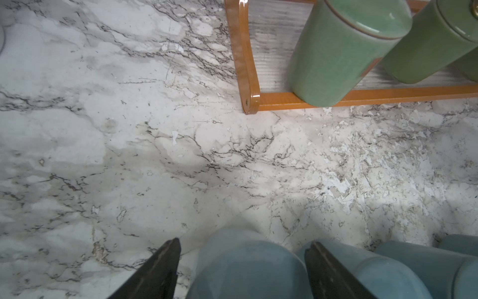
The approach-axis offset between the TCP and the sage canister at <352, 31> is 3.3 in.
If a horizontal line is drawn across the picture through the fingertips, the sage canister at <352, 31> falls above it.
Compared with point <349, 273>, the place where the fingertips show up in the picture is higher.
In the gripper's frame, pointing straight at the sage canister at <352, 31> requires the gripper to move up.
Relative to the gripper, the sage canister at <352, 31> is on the right.
